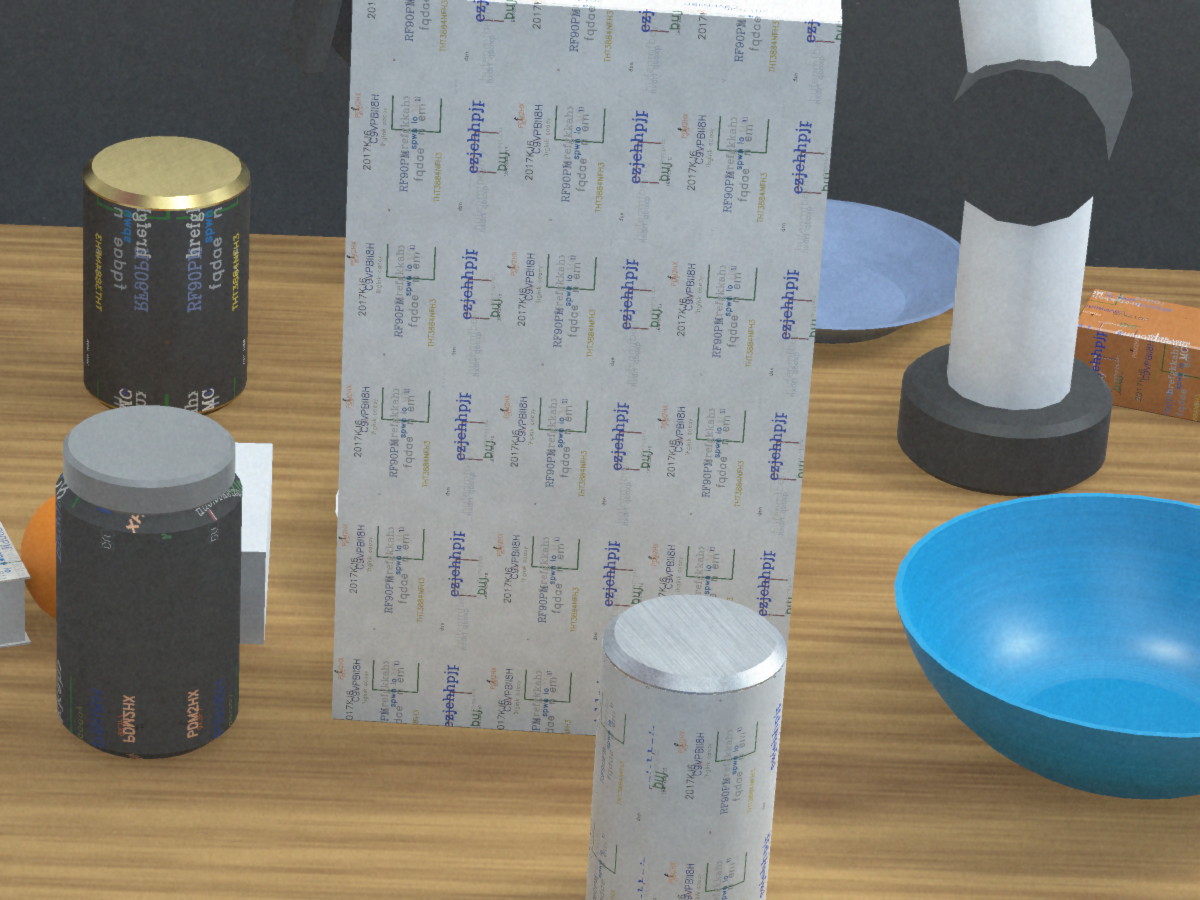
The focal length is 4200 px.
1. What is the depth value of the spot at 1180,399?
Approximately 1.93 meters.
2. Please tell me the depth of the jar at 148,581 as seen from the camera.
Close to 1.59 meters.
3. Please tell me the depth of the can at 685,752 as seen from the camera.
About 1.48 meters.
